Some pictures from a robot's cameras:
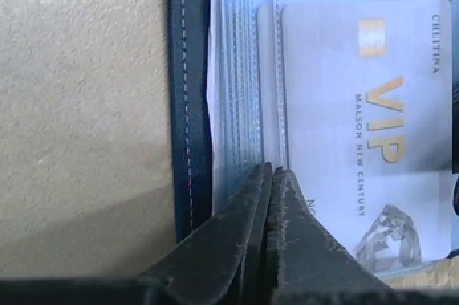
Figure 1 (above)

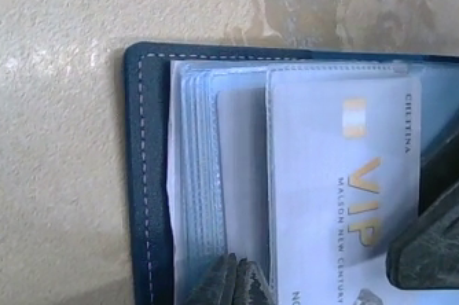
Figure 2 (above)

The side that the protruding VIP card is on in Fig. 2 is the right.
